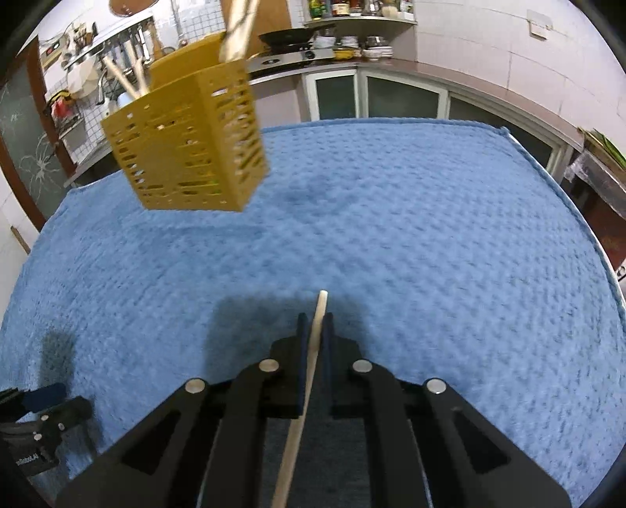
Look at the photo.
Measured from the camera, the spot at pixel (242, 402) is 0.058 m away.
The spot at pixel (413, 120) lies at roughly 0.307 m from the camera.
Checking the spot at pixel (383, 176) against the spot at pixel (241, 123), the farther from the camera turns out to be the spot at pixel (383, 176).
As far as I can tell, the spot at pixel (283, 257) is 0.169 m from the camera.
